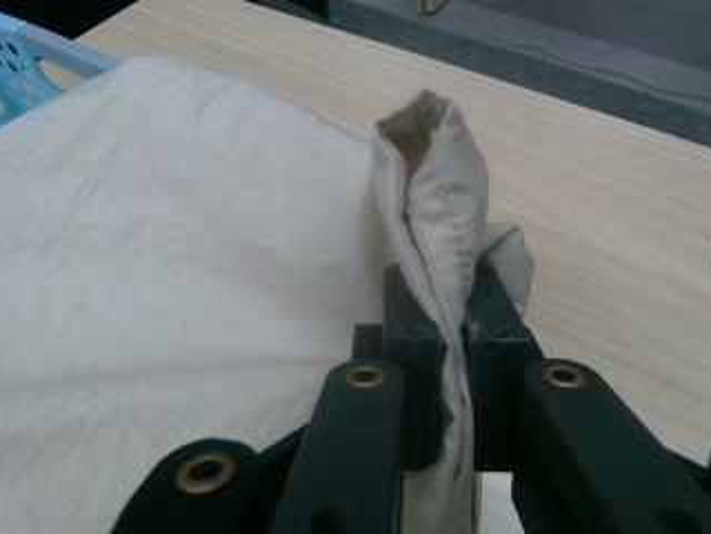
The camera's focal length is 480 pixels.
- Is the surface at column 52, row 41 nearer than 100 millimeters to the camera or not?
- no
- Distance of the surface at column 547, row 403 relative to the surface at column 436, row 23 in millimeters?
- 1808 millimeters
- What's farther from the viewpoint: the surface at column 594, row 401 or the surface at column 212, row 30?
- the surface at column 212, row 30
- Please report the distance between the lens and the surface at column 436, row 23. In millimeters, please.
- 1636 millimeters
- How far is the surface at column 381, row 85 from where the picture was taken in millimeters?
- 375 millimeters
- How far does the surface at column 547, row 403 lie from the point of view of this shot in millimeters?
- 62 millimeters
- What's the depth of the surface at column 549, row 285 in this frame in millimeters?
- 262 millimeters
